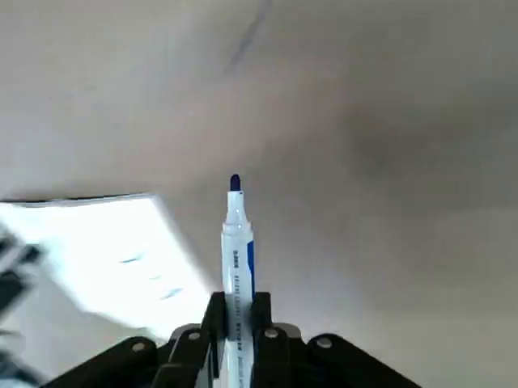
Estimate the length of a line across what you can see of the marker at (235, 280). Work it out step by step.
Physical size ≈ 1.3 cm
Edges: (222, 281), (253, 280)
Size in pixels = √((253 − 222)² + (281 − 280)²) = 31 px
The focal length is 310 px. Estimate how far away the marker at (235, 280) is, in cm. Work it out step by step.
Depth = focal length × physical size ÷ size in pixels = 310 × 1.3 ÷ 31 = 13.0 cm
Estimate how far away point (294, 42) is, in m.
0.149
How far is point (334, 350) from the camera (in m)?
0.097
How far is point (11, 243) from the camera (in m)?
0.434
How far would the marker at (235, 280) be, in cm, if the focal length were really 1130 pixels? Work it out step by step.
Depth = focal length × physical size ÷ size in pixels = 1130 × 1.3 ÷ 31 = 47.4 cm
